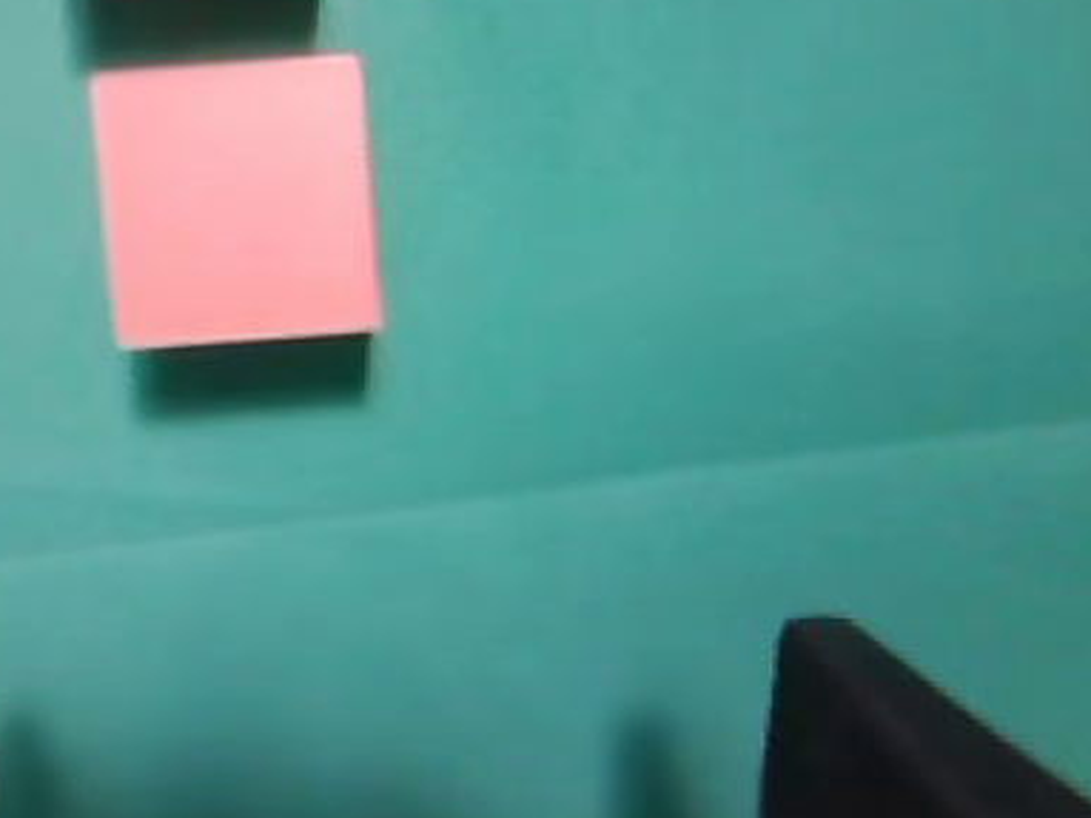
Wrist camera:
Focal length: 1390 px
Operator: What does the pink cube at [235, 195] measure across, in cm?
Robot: About 2.9 cm.
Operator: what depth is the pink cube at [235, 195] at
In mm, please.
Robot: About 151 mm.
